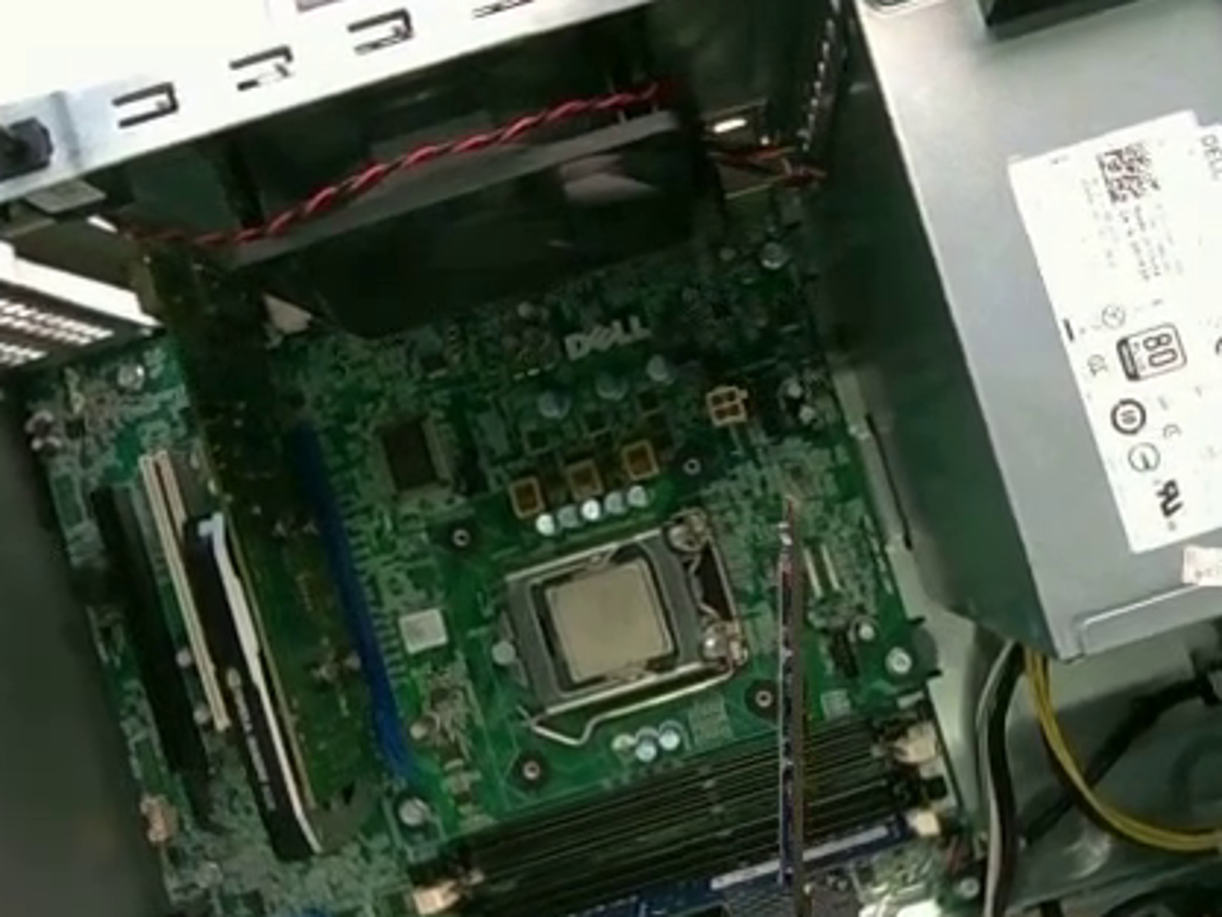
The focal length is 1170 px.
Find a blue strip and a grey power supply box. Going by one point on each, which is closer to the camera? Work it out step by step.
Blue strip: pixel (303, 446), depth ≈ 35.3 cm
Grey power supply box: pixel (1112, 309), depth ≈ 22.1 cm
Comparison: 22.1 < 35.3
Closer: grey power supply box
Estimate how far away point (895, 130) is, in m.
0.223
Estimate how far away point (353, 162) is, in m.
0.222
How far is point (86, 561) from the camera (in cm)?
35.7
